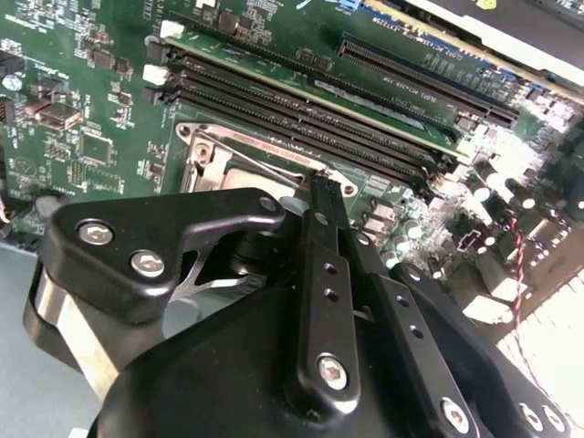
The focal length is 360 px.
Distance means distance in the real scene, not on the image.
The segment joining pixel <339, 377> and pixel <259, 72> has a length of 116mm.
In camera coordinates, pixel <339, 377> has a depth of 65mm.
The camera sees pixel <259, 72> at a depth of 141mm.
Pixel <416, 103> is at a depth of 175mm.
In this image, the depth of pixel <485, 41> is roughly 95mm.
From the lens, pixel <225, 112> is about 178mm away.
